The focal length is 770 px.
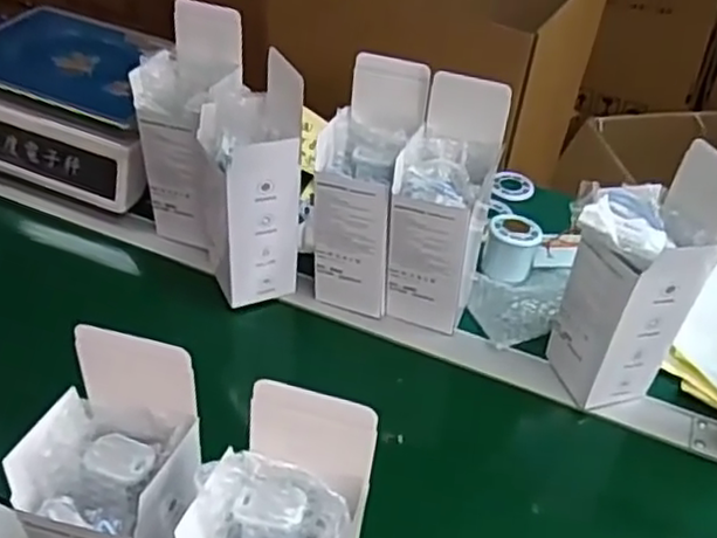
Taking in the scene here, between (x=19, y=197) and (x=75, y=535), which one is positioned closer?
(x=75, y=535)

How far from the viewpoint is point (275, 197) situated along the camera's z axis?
0.704m

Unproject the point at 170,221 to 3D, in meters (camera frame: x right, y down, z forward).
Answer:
(-0.203, -0.051, 0.829)

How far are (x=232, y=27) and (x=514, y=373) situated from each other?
433 mm

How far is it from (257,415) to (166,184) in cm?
43.8

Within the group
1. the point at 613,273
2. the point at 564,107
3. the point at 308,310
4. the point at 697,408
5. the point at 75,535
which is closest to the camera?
the point at 75,535

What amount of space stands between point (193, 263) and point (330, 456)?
17.99 inches

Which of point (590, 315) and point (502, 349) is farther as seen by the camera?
point (502, 349)

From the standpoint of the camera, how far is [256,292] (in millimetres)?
768

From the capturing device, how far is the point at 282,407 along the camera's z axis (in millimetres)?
411

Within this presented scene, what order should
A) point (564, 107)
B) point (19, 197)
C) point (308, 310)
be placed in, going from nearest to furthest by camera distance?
1. point (308, 310)
2. point (19, 197)
3. point (564, 107)

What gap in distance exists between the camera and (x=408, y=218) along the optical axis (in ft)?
2.268

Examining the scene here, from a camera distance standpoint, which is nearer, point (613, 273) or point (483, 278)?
point (613, 273)

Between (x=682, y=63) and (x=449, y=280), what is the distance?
139.5 cm

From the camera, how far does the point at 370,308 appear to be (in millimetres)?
778

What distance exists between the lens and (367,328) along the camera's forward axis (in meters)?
0.799

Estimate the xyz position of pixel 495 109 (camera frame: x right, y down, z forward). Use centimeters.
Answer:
(11.7, -13.7, 65.8)

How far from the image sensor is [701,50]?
5.856 ft

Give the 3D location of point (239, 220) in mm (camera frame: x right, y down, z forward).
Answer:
(-109, -44, 703)

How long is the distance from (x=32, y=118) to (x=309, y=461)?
58.8 cm

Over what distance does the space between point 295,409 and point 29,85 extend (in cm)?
59.1

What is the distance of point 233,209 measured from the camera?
69.3cm

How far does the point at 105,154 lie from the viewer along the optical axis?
0.820m
